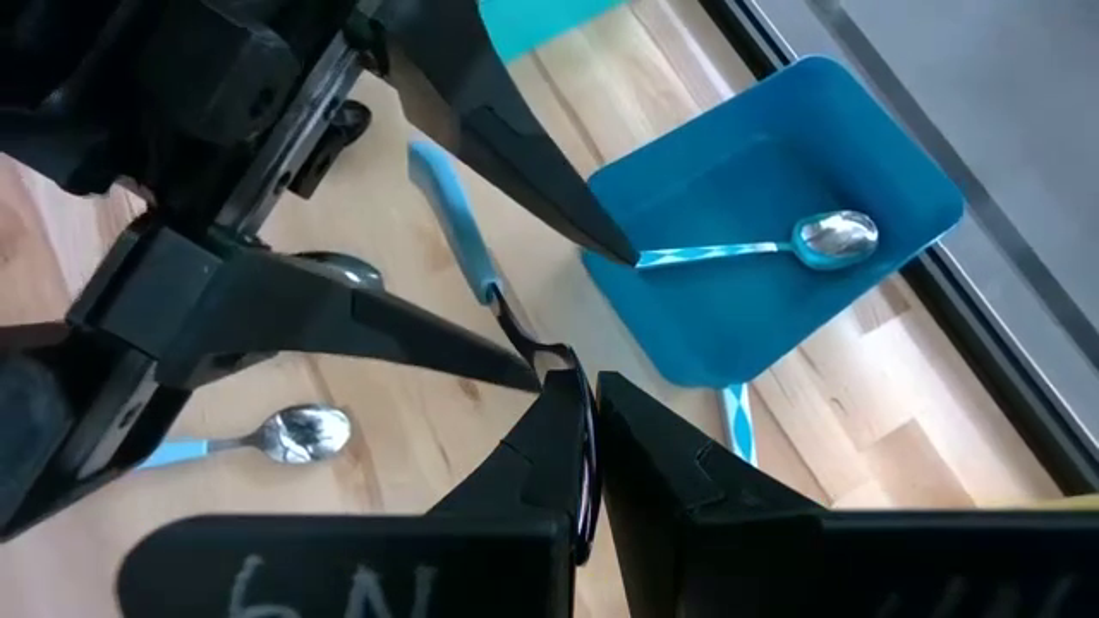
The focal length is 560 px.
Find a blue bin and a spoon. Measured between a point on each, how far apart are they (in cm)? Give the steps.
Blue bin: at (799, 151), depth ~ 36.8 cm
Spoon: at (833, 239), depth ~ 33.5 cm
Offset in the image plane ~ 6.2 cm
Depth offset = 36.8 - 33.5 = 3.3 cm
Total distance = sqrt(offset in the image plane**2 + depth offset**2) = sqrt(6.2**2 + 3.3**2) = 7.0 cm
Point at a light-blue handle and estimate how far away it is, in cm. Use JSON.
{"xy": [177, 448], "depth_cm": 27.7}
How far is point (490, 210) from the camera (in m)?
0.34
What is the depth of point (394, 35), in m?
0.11
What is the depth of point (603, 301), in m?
0.33
